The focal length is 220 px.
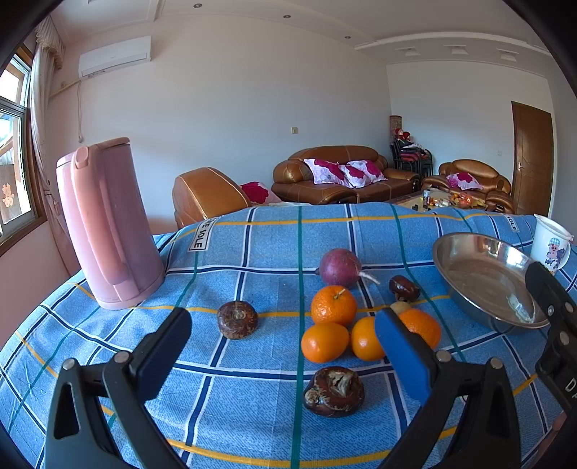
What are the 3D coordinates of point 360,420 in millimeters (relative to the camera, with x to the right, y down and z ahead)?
(57, 127, 117)

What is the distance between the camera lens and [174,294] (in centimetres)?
27.4

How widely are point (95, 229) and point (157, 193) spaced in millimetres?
2205

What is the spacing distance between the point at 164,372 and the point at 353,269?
215 mm

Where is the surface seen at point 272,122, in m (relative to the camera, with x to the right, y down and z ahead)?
(-0.124, -1.524, 2.406)

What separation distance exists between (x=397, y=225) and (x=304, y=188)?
198.5cm

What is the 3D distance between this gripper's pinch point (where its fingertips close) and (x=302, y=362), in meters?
0.084

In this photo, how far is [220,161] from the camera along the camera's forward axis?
2.255 m

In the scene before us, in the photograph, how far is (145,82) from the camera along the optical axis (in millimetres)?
1473

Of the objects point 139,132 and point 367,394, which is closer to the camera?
point 367,394

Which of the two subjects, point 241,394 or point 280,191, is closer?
point 241,394

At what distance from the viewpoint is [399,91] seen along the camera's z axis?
3.170m

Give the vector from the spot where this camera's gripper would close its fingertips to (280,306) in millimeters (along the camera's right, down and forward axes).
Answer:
(-2, 34, 114)

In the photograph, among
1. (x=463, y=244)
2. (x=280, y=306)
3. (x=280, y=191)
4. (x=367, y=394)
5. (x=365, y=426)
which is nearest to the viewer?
(x=365, y=426)

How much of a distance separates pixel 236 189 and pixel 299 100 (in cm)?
212.1

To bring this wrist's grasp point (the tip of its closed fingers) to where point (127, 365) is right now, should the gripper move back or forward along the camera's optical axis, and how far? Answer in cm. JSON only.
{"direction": "back", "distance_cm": 7.4}

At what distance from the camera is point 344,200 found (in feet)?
6.786

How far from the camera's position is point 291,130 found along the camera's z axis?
257.9 cm

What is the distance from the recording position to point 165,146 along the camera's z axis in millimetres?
1871

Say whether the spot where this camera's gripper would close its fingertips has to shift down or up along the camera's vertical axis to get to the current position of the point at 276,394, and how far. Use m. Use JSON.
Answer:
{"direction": "down", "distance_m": 0.083}

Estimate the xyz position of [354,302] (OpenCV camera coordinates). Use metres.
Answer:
(0.070, 0.054, 0.202)

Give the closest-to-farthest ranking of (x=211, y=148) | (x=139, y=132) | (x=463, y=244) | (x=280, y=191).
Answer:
(x=463, y=244)
(x=139, y=132)
(x=211, y=148)
(x=280, y=191)

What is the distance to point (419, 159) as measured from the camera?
118.45 inches

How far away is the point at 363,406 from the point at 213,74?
9.124 ft

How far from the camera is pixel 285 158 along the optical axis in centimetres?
266.6

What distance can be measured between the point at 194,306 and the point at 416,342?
0.241 meters

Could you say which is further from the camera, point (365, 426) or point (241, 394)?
point (241, 394)
